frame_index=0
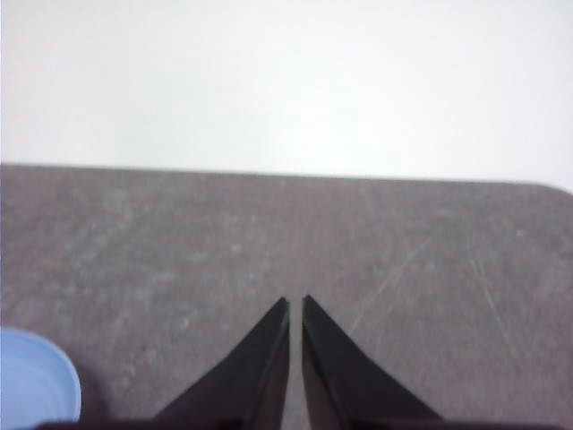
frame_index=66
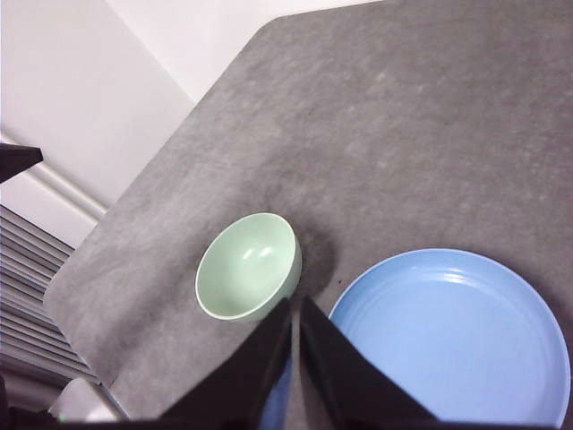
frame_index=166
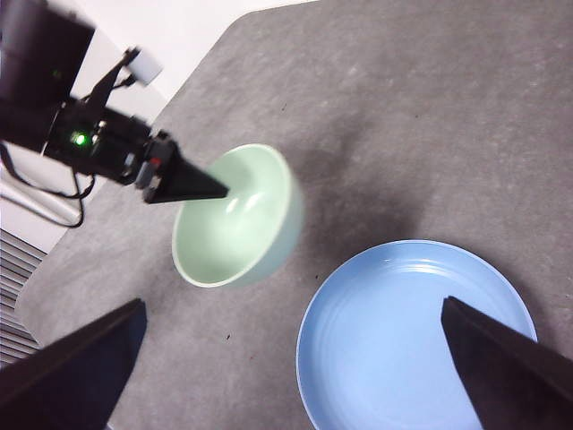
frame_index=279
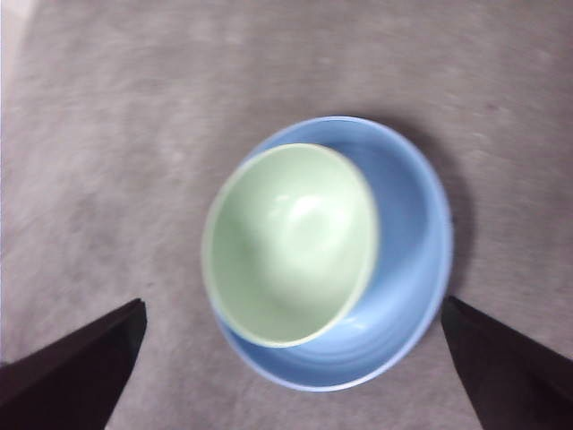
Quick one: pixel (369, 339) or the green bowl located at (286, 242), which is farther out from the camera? The green bowl located at (286, 242)
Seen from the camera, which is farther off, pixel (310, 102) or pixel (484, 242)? Pixel (310, 102)
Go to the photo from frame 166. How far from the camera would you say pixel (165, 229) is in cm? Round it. 63 centimetres
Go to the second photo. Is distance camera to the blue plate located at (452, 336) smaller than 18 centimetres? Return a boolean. False
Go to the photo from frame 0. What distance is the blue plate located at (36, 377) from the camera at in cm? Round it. 28 centimetres
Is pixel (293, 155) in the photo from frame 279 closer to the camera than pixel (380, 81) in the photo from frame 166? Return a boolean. True
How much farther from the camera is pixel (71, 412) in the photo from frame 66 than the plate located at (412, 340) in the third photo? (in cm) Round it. 18 centimetres
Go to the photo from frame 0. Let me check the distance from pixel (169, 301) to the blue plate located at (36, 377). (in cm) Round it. 12 centimetres
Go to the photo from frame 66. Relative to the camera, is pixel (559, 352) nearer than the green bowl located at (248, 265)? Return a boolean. True
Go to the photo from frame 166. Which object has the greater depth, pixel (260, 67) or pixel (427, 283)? Pixel (260, 67)
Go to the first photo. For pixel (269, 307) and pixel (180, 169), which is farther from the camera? Pixel (180, 169)
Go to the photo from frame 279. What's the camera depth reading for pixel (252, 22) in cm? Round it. 42 centimetres
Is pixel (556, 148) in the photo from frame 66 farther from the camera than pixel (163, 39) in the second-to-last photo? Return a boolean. False
